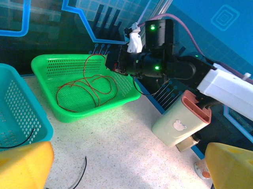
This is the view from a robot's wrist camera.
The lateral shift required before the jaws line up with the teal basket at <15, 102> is 30.2 centimeters left.
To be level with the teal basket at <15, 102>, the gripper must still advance 28.0 centimeters.
